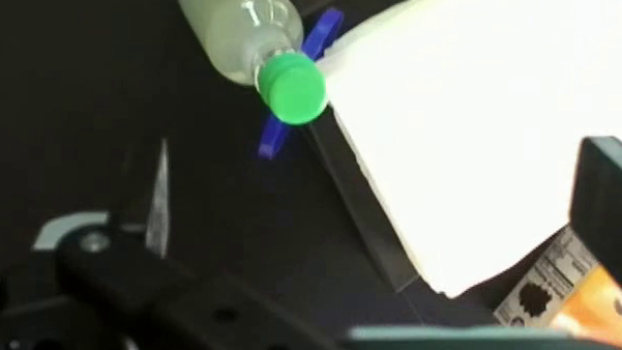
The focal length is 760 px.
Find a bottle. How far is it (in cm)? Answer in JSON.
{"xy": [242, 16], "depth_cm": 33.5}
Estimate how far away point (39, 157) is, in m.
0.467
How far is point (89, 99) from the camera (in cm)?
45.9
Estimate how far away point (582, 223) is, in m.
0.156
